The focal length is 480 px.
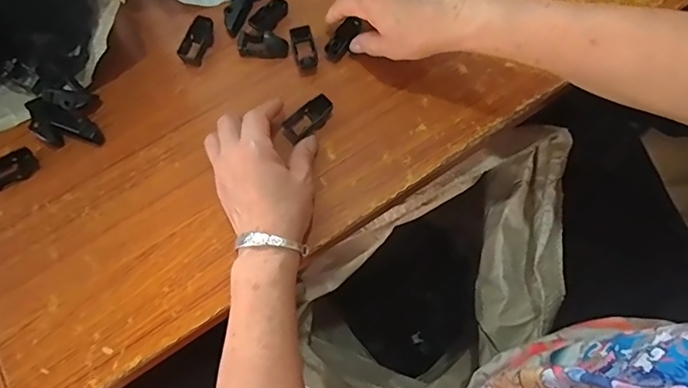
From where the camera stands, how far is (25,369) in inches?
16.28

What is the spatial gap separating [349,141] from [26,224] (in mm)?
313

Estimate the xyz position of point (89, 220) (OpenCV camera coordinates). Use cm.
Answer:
(-23.7, 2.4, 45.1)

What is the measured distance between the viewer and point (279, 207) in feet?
1.26

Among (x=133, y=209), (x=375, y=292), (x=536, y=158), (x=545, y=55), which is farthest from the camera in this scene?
(x=375, y=292)

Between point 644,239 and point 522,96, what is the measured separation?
22.8 centimetres

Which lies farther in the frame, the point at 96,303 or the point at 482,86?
the point at 482,86

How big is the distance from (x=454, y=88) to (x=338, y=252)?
0.23m

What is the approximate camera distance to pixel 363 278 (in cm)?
91.2

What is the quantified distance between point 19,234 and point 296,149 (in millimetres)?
271

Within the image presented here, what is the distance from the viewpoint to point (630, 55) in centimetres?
32.5

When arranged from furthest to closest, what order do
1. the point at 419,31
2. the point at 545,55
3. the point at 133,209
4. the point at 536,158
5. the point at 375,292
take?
the point at 375,292, the point at 536,158, the point at 133,209, the point at 419,31, the point at 545,55

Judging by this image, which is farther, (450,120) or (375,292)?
(375,292)

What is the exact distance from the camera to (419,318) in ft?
2.97

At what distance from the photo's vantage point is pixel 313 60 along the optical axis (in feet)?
1.61

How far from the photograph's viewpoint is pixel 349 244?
0.56 metres

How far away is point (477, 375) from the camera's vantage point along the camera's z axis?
19.68 inches

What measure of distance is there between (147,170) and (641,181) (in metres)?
0.55

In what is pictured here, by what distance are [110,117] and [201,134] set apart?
9.7 cm

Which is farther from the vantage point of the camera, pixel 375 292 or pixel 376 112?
pixel 375 292

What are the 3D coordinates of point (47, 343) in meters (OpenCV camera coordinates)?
(-0.252, 0.127, 0.419)

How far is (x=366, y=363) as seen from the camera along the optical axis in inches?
24.94

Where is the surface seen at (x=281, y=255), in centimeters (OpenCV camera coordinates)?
(-4.8, 4.7, 37.4)
